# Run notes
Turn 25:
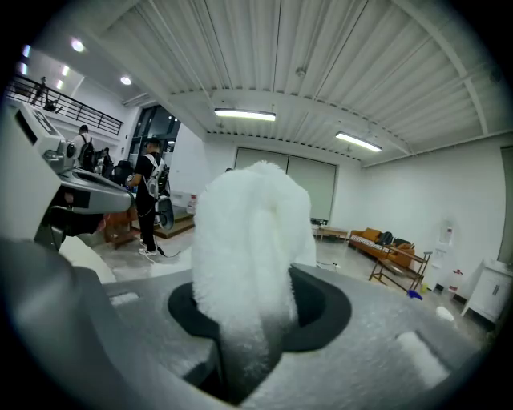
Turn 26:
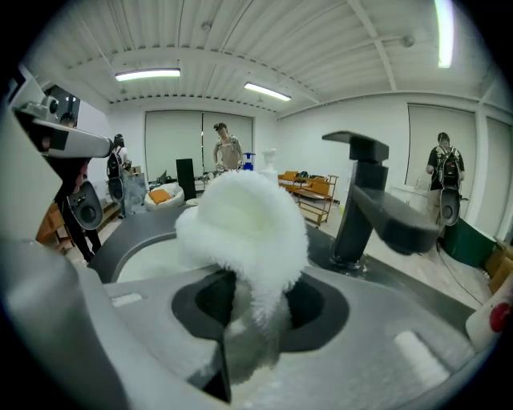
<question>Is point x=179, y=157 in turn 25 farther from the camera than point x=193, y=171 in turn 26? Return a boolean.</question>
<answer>True</answer>
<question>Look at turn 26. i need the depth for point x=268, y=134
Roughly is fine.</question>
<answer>Around 14 feet</answer>
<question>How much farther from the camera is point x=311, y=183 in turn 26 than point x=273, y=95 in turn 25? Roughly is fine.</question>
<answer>4 feet</answer>
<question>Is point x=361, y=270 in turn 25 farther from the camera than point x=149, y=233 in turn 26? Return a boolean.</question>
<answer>True</answer>
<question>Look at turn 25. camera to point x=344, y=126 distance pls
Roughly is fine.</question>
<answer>Around 7 feet</answer>
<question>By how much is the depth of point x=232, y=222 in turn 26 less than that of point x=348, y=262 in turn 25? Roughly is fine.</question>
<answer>7 feet</answer>
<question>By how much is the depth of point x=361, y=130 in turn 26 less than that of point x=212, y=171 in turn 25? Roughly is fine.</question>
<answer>6 feet</answer>
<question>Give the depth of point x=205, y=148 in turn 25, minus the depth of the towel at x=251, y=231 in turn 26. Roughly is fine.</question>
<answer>12 feet</answer>
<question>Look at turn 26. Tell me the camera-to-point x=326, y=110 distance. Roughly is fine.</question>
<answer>Around 9 feet</answer>
